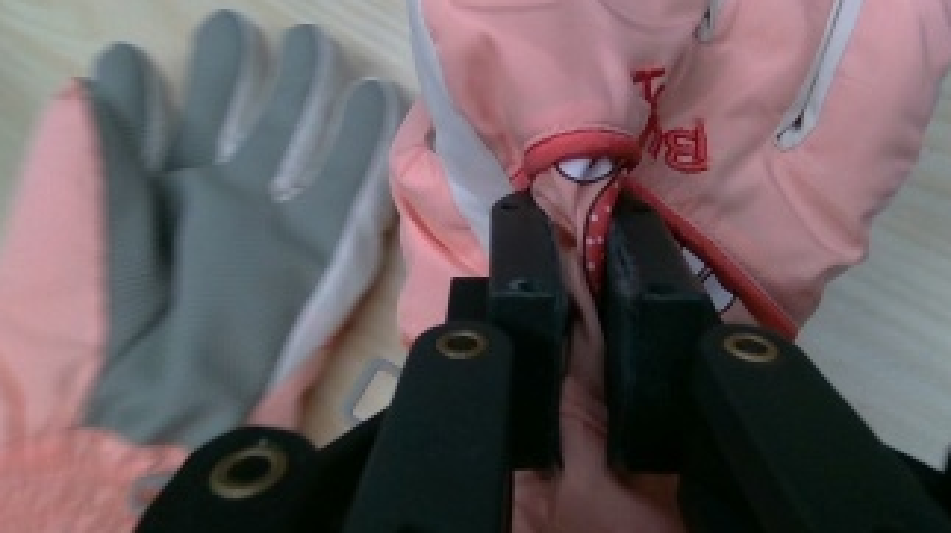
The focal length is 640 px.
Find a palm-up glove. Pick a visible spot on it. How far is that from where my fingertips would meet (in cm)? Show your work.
Where the fingertips would meet: at (556, 231), depth ≈ 11.2 cm
Palm-up glove: at (186, 260), depth ≈ 18.0 cm
Forward = object depth − fingertip depth = 18.0 − 11.2 = 6.8 cm
Right of the fingertips ≈ -9.9 cm
Down from the fingertips ≈ 1.2 cm
Straight-line distance = √(forward² + right² + down²) = √(6.8² + (-9.9)² + 1.2²) = 12.1 cm
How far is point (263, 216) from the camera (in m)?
0.190
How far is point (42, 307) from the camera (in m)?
0.173
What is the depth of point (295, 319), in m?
0.180
